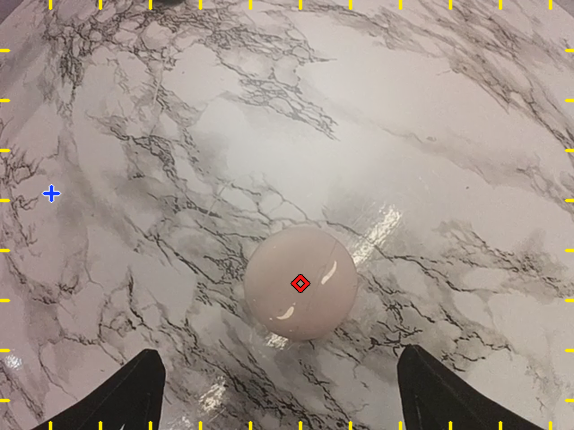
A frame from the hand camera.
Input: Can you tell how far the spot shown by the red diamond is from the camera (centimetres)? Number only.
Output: 12.5
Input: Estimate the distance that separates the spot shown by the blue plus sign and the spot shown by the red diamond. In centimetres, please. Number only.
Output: 18.0
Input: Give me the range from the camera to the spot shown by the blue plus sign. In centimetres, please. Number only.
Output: 17.5
